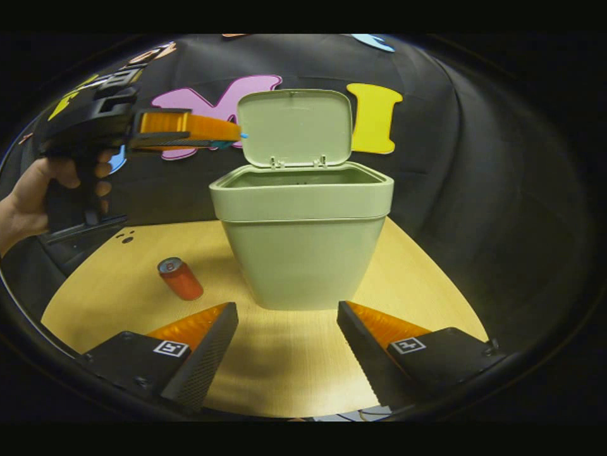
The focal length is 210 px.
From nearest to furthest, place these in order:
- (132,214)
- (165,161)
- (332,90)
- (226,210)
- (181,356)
(181,356) → (226,210) → (332,90) → (165,161) → (132,214)

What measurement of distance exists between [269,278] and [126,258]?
628 mm

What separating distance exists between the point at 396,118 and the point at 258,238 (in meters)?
0.567

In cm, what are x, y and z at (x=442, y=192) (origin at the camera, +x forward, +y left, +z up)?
(64.1, -56.2, 16.1)

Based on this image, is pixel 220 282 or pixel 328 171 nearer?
pixel 328 171

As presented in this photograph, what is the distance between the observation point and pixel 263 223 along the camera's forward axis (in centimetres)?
20.1

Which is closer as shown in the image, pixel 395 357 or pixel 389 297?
pixel 395 357

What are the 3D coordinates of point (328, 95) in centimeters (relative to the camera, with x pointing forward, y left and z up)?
(27.7, -5.1, 26.5)

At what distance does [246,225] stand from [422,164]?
672mm

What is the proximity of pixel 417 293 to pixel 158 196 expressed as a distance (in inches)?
34.23

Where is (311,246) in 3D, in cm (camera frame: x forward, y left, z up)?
(22.8, -0.9, -2.3)

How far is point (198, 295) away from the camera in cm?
37.5

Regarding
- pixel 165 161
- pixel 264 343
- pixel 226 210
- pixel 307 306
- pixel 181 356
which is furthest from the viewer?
pixel 165 161

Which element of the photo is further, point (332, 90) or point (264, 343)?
point (332, 90)

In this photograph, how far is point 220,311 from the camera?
4.76 inches

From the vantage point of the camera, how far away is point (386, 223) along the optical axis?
66.6 cm

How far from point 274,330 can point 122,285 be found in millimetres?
487

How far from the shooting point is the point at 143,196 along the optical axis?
561 mm

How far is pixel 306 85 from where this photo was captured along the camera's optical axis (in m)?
0.388

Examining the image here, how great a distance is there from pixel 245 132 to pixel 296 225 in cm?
24.1

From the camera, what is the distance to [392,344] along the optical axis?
0.075 metres

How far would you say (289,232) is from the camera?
0.211 m

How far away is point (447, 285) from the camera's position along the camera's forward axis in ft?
1.247
